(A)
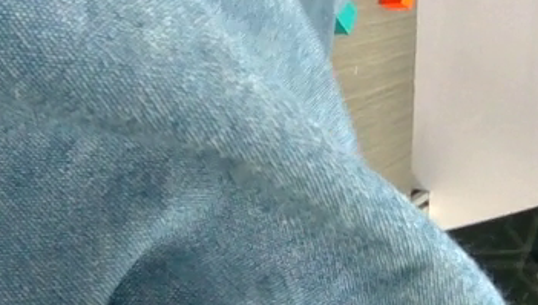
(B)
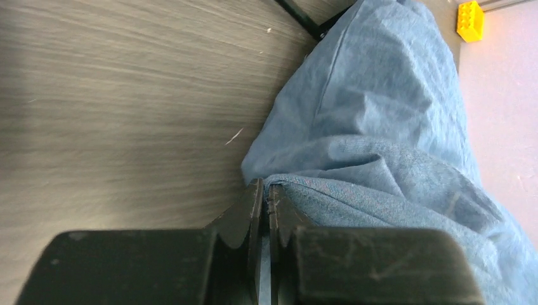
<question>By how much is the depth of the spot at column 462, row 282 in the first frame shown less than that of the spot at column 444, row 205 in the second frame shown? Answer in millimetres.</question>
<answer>109 mm</answer>
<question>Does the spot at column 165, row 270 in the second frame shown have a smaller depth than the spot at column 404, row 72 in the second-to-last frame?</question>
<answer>yes</answer>
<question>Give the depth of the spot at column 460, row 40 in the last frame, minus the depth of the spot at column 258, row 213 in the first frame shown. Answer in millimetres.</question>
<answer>607 mm</answer>
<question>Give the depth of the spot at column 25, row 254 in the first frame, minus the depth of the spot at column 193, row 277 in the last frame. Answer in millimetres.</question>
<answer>45 mm</answer>
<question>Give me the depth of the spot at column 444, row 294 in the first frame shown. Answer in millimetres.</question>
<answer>92 mm</answer>
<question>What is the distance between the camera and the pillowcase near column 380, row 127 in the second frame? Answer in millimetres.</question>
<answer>225 mm</answer>
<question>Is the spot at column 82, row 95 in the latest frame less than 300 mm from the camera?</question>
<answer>yes</answer>
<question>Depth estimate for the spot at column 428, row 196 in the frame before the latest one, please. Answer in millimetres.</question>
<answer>861 mm</answer>
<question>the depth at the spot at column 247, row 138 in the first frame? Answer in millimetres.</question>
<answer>82 mm</answer>
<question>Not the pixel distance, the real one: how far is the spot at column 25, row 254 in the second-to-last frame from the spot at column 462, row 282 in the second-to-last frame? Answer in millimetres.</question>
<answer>58 mm</answer>
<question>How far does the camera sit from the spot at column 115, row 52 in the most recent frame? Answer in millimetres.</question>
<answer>201 mm</answer>
